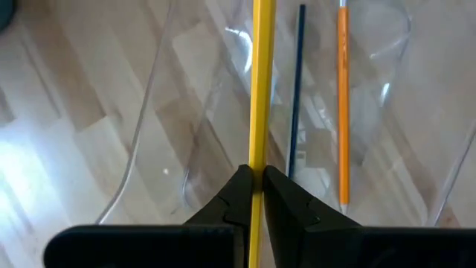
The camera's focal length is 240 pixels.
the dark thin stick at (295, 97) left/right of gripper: right
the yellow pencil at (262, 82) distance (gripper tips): 44 millimeters
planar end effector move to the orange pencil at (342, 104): 76 millimeters to the right; 11 millimeters up
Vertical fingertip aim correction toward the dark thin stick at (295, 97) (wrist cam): up
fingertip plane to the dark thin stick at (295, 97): 112 millimeters
